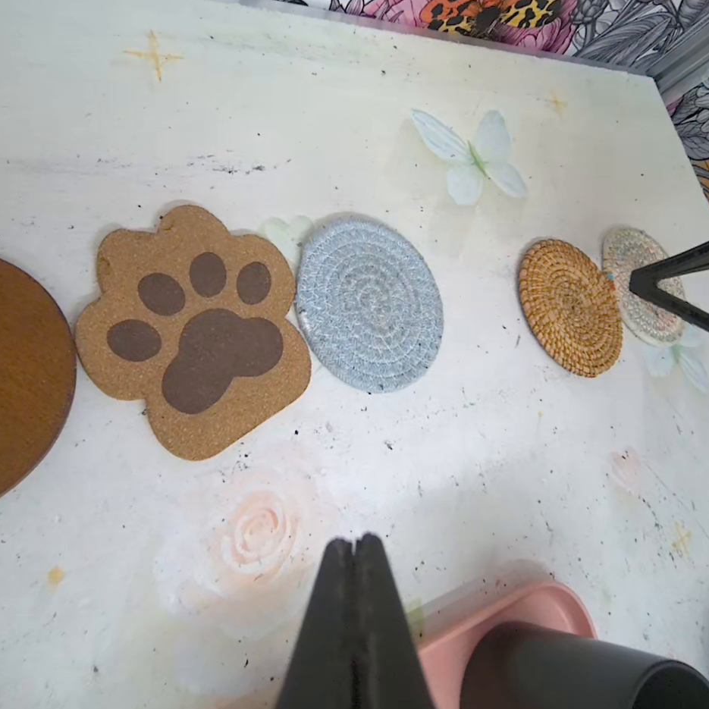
The width across the paw-print coaster located at column 189, row 341 works out to 11.5 centimeters.
In the comparison between the grey-blue woven round and the paw-print coaster located at column 189, row 341, the closer to the camera is the paw-print coaster.
The grey-blue woven round located at column 371, row 309 and the paw-print coaster located at column 189, row 341 are 11.4 centimeters apart.
